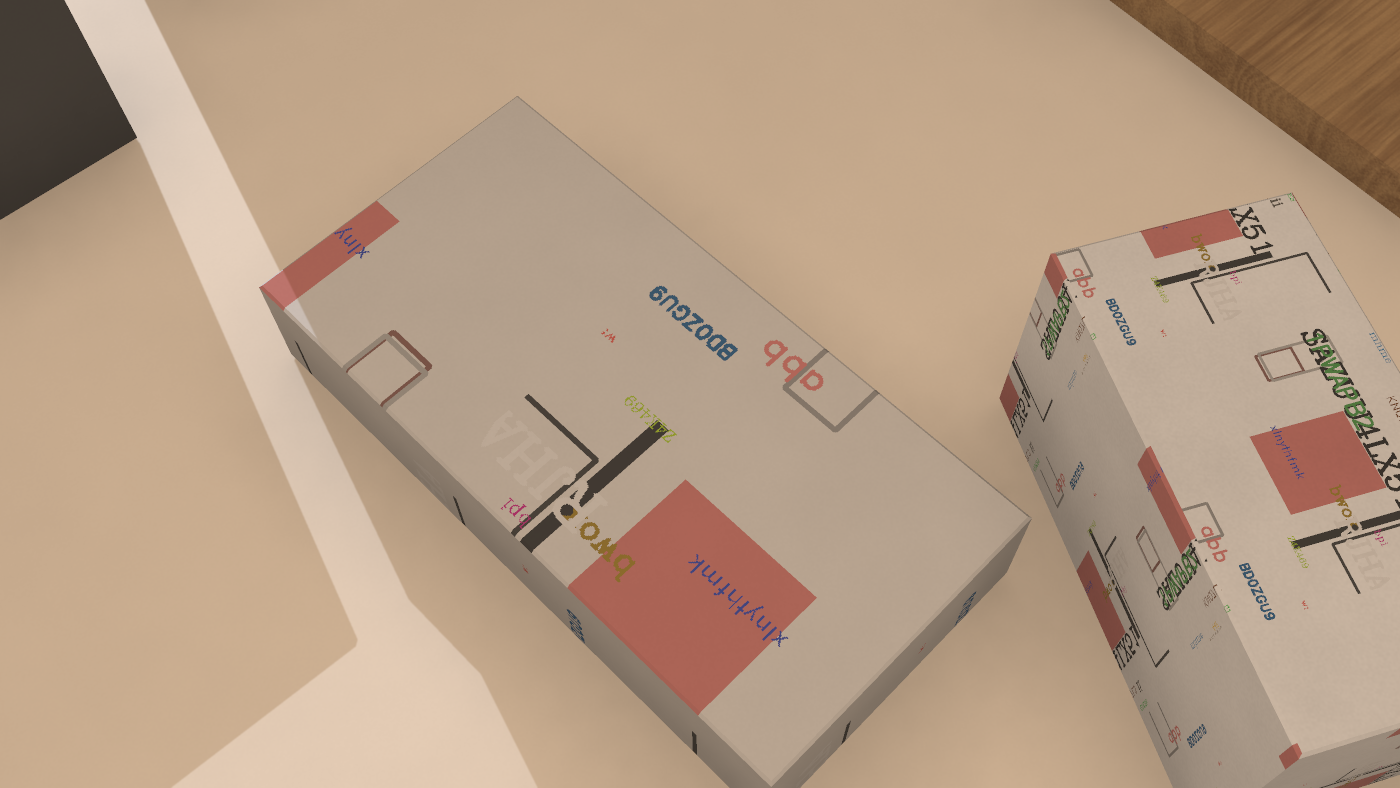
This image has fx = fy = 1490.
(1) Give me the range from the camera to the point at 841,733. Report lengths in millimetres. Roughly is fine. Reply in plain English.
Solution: 354 mm, roughly.
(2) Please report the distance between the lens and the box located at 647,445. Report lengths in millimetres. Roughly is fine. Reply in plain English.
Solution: The depth is 367 mm.
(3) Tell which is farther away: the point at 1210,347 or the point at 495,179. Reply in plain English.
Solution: The point at 495,179 is further.
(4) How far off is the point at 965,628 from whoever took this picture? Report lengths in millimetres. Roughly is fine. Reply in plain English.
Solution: Somewhere near 382 mm.
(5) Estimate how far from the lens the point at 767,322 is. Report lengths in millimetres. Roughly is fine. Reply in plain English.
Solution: Its depth is about 384 mm.
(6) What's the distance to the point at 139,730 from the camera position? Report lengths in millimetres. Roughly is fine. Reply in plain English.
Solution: Roughly 370 mm.
